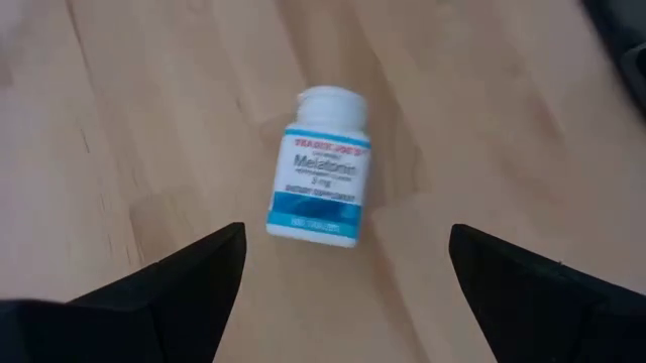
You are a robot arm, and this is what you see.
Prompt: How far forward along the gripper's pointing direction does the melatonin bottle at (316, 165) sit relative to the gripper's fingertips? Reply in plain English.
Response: The melatonin bottle at (316, 165) lies ahead of the gripper tips, along the gripper axis, by 0.06 metres.

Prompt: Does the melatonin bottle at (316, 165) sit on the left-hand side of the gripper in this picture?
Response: Yep

